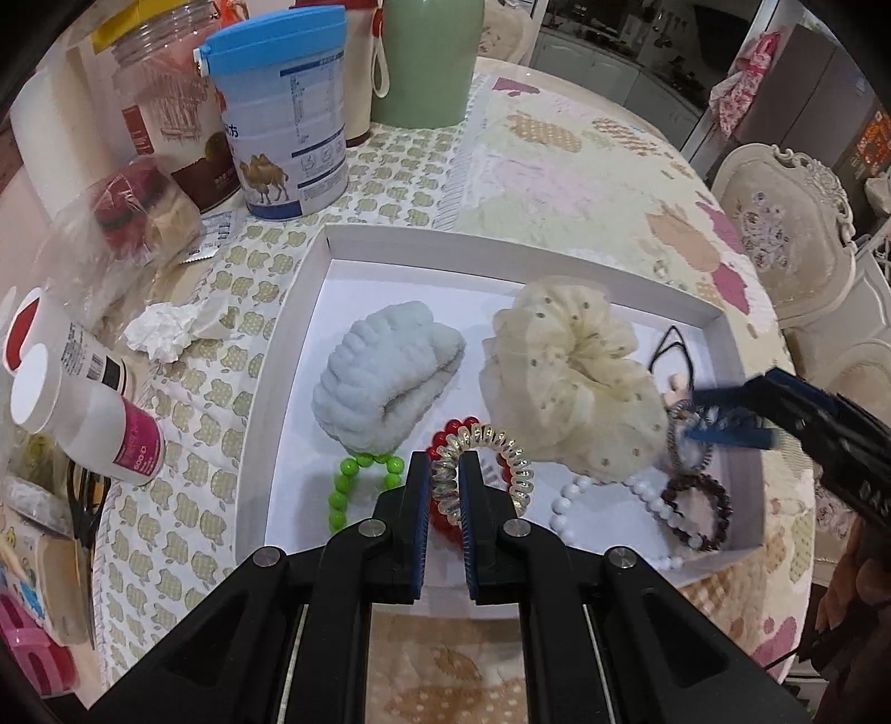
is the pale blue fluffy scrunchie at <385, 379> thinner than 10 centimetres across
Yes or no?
yes
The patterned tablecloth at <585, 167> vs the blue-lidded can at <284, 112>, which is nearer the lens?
blue-lidded can
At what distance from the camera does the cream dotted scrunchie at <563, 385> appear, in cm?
17.1
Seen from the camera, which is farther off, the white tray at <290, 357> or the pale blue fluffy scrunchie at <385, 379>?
white tray
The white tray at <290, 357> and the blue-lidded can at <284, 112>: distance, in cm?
16.7
